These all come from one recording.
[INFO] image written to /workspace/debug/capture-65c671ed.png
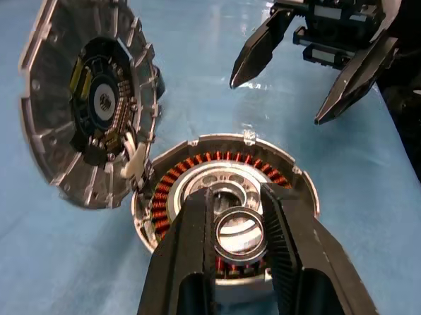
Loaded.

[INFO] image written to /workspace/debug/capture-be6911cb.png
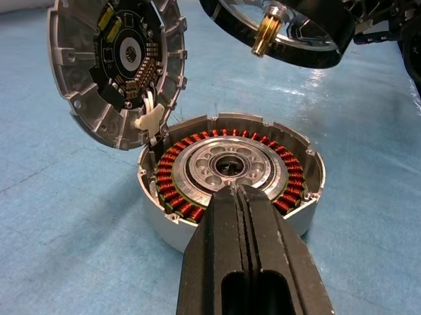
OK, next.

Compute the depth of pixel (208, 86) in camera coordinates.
0.288 meters
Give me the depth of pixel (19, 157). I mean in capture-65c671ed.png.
0.206 meters
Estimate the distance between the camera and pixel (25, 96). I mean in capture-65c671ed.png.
0.080 meters
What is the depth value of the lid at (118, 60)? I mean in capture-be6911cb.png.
0.128 meters
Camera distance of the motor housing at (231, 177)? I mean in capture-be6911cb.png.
0.139 meters
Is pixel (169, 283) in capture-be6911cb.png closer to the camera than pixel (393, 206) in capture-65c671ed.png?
yes
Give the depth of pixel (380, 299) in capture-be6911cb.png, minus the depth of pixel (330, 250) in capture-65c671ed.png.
0.055 meters
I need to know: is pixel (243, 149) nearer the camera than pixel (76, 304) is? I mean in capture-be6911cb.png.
no
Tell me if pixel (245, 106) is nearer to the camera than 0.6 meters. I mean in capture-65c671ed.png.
yes
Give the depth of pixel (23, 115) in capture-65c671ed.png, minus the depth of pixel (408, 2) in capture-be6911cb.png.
-0.082 meters
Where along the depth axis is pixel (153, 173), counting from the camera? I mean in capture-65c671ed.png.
0.158 meters
